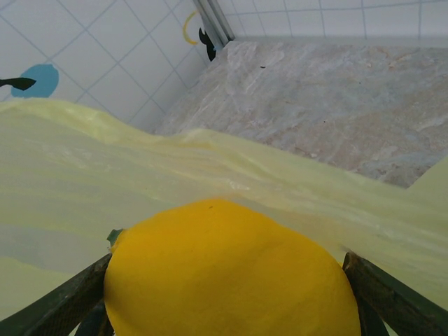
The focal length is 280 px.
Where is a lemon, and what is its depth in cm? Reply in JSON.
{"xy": [208, 267], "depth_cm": 7.8}
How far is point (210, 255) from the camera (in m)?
0.08
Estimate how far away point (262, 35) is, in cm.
60.6
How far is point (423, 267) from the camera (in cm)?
22.8
